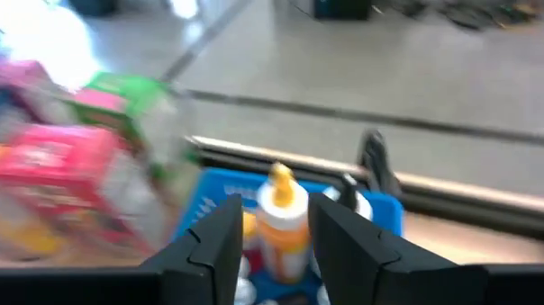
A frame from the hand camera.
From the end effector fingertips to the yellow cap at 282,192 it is 5.7 cm.
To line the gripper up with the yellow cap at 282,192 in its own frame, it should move 0.5 cm right and 2.0 cm down.
